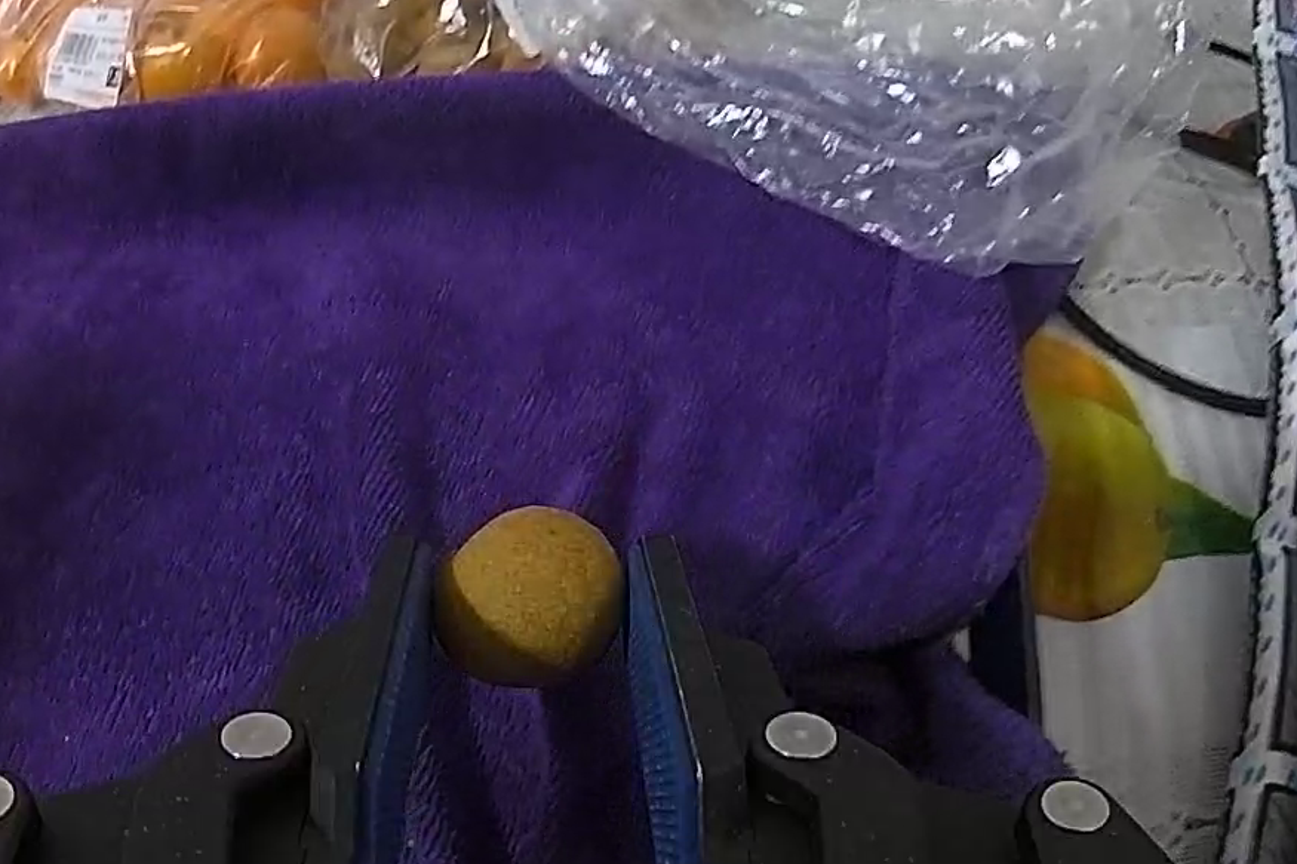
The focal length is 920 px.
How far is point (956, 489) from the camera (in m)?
0.115
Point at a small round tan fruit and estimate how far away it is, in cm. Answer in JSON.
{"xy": [528, 614], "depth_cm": 11.3}
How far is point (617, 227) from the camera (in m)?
0.195
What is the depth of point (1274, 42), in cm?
15.8
